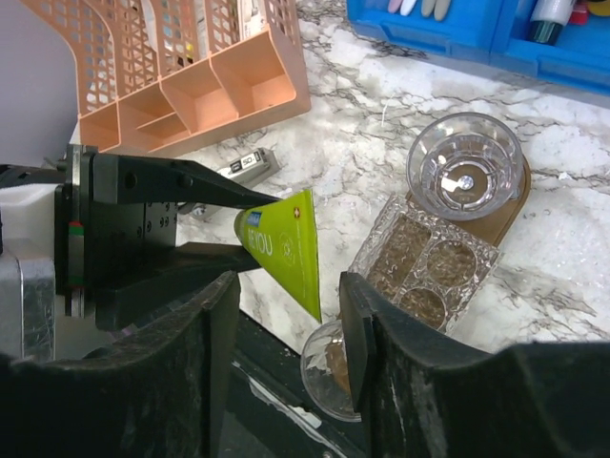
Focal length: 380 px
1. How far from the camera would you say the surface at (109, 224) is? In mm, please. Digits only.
177
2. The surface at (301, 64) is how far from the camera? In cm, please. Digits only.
47.0
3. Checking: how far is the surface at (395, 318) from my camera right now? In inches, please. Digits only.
3.7
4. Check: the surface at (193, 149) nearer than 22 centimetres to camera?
No
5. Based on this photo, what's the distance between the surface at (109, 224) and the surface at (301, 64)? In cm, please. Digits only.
36.8
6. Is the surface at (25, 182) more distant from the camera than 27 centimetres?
No
